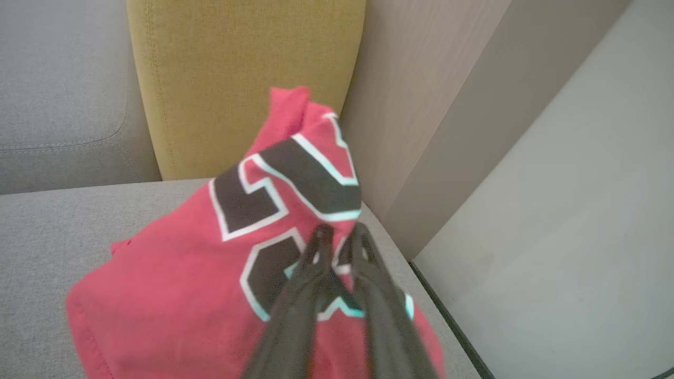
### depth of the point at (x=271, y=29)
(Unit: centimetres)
31.7

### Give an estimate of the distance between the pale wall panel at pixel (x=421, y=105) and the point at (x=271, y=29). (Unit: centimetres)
21.7

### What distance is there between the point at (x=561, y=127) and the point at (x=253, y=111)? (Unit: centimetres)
45.6

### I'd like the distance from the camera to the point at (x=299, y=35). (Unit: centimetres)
33.4

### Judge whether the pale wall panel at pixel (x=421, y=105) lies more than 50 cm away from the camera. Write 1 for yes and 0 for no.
0

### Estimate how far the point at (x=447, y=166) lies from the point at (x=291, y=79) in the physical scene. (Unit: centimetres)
26.8

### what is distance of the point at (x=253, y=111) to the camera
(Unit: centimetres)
38.2

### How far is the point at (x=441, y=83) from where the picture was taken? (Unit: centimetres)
32.6

